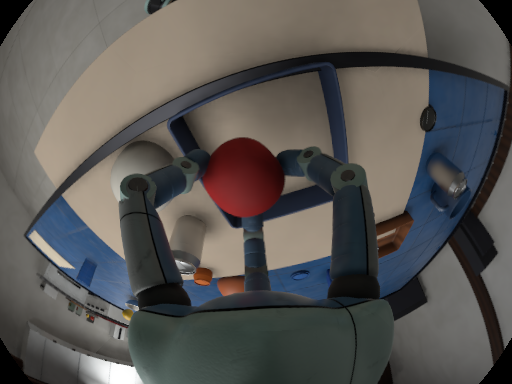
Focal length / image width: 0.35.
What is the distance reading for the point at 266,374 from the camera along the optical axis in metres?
0.016

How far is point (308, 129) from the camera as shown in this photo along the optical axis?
21.2 centimetres

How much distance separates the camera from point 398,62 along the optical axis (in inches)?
5.22

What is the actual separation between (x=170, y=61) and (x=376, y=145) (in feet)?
1.002

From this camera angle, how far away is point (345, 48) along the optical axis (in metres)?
0.142

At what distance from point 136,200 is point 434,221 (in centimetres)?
79.2

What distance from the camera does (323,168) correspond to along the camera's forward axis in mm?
87

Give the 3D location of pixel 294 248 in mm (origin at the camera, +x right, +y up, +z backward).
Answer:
(87, -128, -381)

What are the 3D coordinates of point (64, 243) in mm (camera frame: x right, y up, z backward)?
(-818, -220, -413)

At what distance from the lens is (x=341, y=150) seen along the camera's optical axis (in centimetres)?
19.9

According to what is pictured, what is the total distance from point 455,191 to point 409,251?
515 mm

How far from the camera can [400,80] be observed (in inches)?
6.18

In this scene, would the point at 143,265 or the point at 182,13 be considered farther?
the point at 182,13

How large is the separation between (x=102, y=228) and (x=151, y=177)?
1.421ft

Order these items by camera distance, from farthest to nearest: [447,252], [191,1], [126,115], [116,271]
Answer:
[447,252]
[116,271]
[126,115]
[191,1]

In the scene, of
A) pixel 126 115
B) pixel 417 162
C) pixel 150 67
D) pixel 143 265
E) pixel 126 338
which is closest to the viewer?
pixel 143 265

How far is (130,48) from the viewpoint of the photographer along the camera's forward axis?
125 mm

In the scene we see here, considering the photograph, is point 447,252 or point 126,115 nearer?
point 126,115

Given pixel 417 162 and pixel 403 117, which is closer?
pixel 403 117

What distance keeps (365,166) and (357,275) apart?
261 millimetres

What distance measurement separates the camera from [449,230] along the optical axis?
49.9cm

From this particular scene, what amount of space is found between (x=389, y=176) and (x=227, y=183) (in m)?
0.310

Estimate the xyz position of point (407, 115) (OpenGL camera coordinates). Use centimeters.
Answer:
(24.0, 12.1, -19.0)
